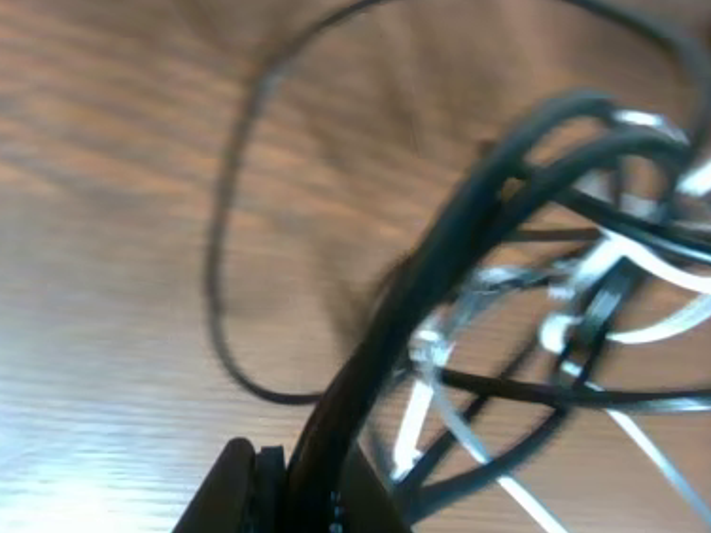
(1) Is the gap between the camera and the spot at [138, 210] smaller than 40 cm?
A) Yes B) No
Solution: A) Yes
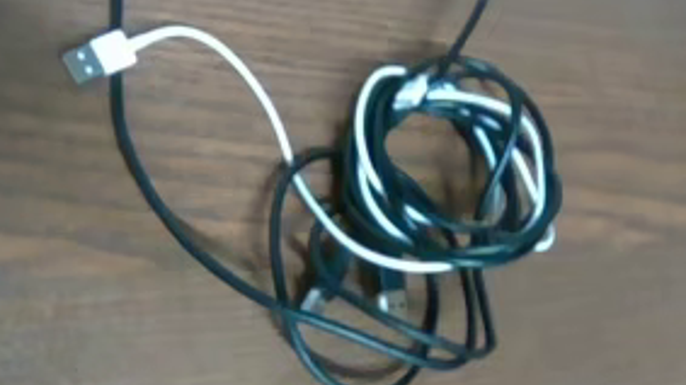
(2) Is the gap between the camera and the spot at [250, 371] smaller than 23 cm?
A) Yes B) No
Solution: B) No
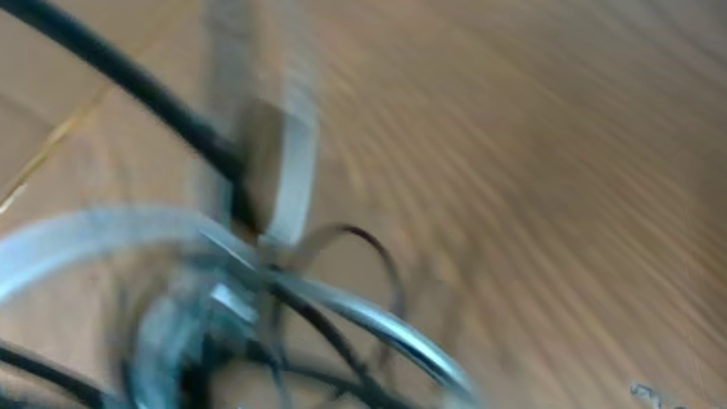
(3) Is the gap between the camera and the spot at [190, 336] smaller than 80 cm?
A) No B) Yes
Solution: B) Yes
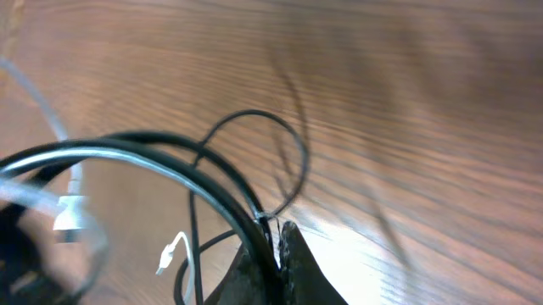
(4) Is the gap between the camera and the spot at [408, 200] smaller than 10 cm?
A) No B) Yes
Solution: A) No
